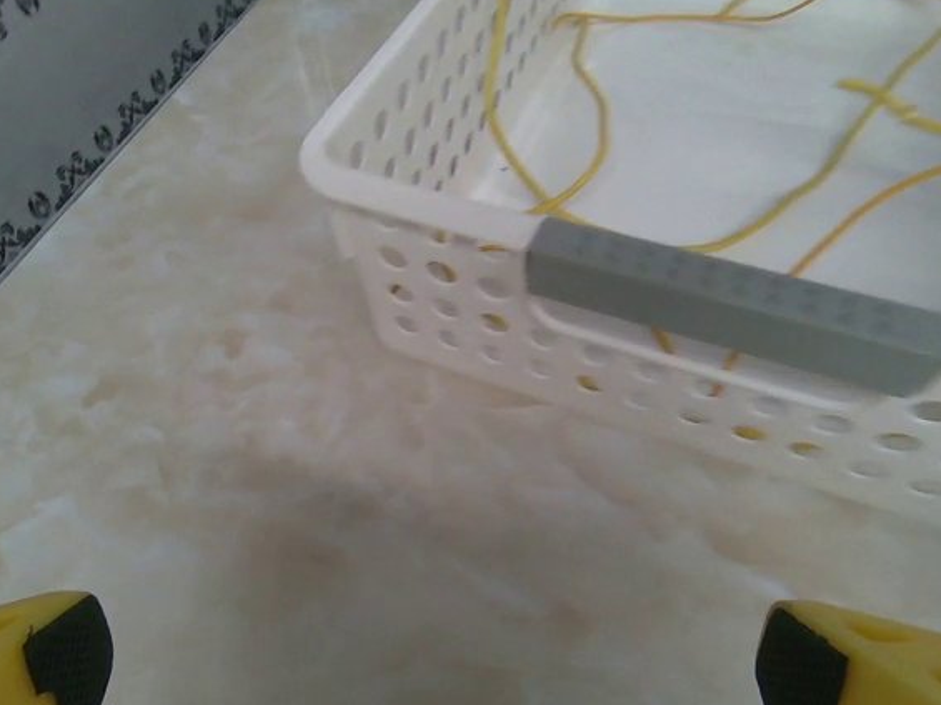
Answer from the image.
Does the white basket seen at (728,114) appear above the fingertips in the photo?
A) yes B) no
A
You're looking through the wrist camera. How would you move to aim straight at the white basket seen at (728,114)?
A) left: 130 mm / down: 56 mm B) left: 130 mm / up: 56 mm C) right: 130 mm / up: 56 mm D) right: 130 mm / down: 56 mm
C
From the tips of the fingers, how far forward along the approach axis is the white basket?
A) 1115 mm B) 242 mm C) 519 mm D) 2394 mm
B
